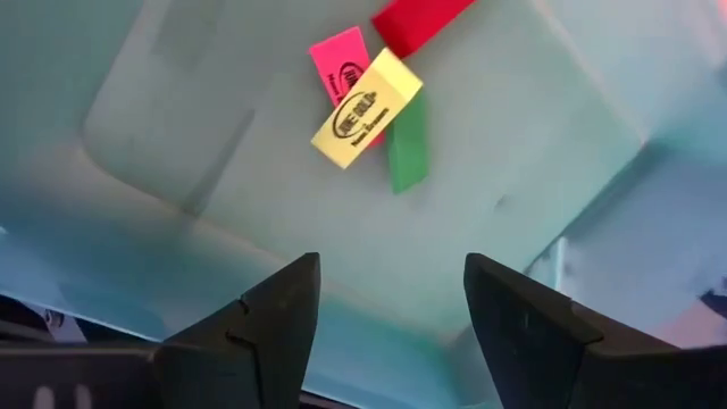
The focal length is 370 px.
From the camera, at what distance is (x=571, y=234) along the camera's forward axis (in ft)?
0.723

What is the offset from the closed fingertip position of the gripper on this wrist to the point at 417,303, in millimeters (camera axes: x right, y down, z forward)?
(24, 45, 138)

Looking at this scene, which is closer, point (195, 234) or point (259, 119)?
point (259, 119)

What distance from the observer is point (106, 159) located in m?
0.164

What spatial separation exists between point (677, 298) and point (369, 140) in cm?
17.0

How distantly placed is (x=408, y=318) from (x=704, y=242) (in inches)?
6.53

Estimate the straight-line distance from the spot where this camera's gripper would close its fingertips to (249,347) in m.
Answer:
0.060

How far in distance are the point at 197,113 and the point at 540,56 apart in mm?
160

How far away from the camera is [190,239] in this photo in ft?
0.619

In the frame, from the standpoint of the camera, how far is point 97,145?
16.0 cm

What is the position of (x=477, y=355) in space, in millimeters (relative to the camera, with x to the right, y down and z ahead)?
(73, 96, 240)

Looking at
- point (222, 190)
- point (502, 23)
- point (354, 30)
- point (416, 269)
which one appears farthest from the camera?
point (416, 269)

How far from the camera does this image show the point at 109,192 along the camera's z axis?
0.169 meters

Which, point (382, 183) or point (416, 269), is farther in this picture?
point (416, 269)

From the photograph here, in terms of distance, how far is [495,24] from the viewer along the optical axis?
0.528 ft

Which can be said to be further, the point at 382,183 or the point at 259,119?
the point at 382,183

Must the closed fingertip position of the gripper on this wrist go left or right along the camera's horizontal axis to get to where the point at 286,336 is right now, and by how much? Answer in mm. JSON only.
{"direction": "left", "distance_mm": 26}

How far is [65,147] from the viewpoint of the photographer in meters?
0.158

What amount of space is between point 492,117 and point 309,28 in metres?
0.096

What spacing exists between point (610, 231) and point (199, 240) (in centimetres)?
22.8

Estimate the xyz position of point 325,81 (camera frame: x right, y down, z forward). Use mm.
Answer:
(-16, -51, 147)

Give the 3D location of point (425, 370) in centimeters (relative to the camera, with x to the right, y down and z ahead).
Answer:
(3.9, 10.8, 24.3)

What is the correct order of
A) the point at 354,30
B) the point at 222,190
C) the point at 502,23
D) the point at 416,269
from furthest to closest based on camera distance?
the point at 416,269, the point at 222,190, the point at 502,23, the point at 354,30

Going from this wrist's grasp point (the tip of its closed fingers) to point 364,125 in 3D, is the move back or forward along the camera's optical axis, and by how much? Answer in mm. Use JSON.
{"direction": "forward", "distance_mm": 46}

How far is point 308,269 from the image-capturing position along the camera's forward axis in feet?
0.300

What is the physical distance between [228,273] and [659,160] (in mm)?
241

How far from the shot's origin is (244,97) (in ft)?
0.532
